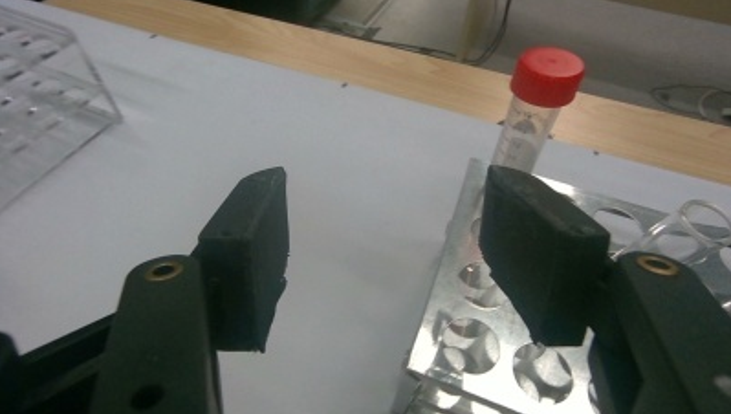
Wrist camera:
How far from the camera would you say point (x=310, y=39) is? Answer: 41.3cm.
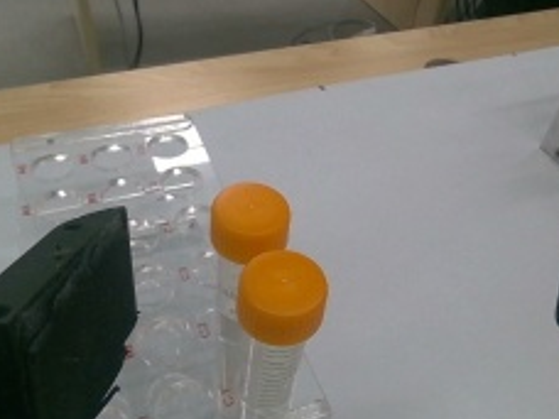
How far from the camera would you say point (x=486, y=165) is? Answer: 36.1cm.
